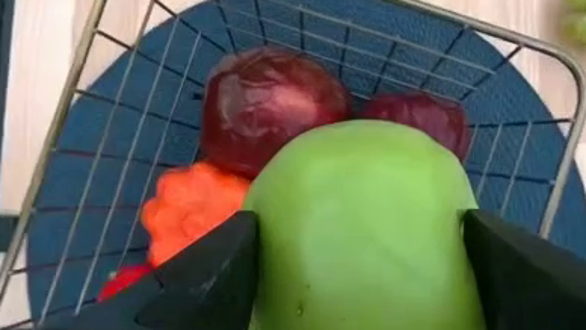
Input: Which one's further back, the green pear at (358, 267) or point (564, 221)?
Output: point (564, 221)
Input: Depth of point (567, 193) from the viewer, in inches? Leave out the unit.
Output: 12.5
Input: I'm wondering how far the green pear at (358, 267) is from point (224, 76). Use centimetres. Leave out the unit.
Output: 18.6
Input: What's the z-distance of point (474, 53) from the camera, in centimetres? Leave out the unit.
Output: 32.4
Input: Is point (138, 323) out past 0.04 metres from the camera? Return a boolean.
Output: true
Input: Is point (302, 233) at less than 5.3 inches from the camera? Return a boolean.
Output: true
